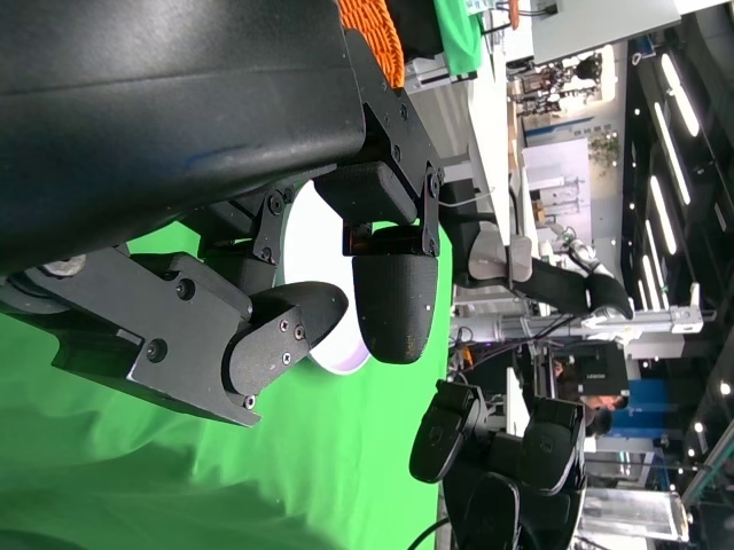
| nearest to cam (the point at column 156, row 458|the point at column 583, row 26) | The point at column 156, row 458 |
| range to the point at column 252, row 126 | 7.1 cm |
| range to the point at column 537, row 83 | 485.5 cm |
